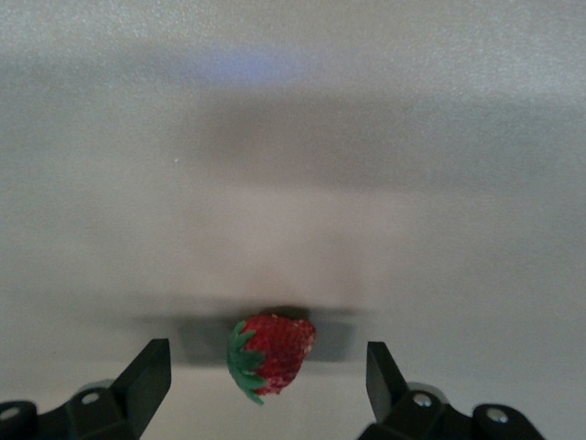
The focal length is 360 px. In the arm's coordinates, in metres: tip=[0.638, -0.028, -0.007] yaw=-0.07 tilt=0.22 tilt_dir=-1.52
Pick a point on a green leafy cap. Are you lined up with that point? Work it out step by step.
Green leafy cap: at (242, 360)
Where the gripper would land: (272, 350)
Error right in the picture ~ -0.009 m
Error up in the picture ~ 0.019 m, ignoring height (the point only appears below the landing spot because of the viewpoint)
Picture right, in the arm's axes = (cos(yaw), sin(yaw)) = (cos(-0.07), sin(-0.07)) = (0.998, -0.070)
Picture up, in the arm's axes = (-sin(yaw), cos(yaw)) = (0.070, 0.998)
Move = error right * picture right + error up * picture up = -0.009 * (0.998, -0.070) + 0.019 * (0.070, 0.998) = (-0.008, 0.020) m
Target = tip + move = (0.638, -0.028) + (-0.008, 0.020) = (0.630, -0.008) m
Length of the move = sqrt((-0.008)**2 + 0.020**2) = 0.022 m
Lined up (within 0.02 m)? 0.022 >= 0.02, so no
